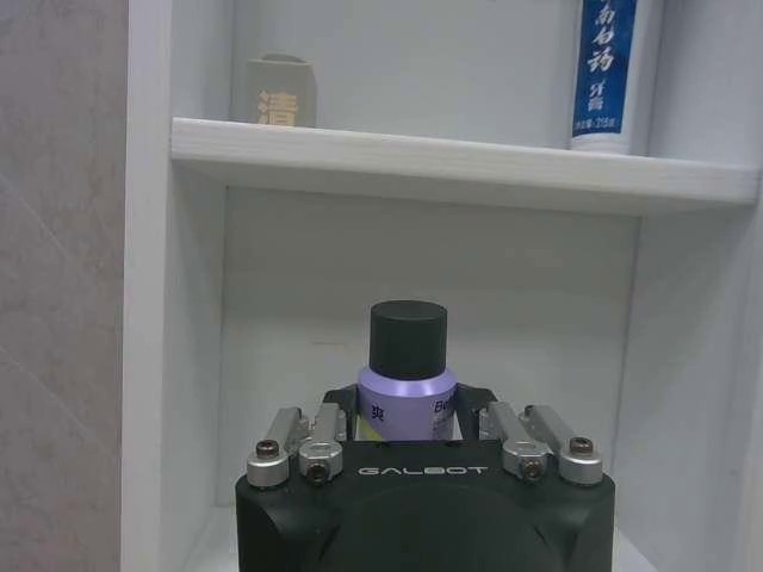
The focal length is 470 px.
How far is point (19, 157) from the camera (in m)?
0.28
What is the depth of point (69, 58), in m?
0.28
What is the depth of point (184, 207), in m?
0.21
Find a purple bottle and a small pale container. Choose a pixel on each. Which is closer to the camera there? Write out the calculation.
Purple bottle: at (407, 386), depth ~ 19.6 cm
Small pale container: at (281, 89), depth ~ 23.1 cm
Depths: 19.6 < 23.1
Answer: purple bottle
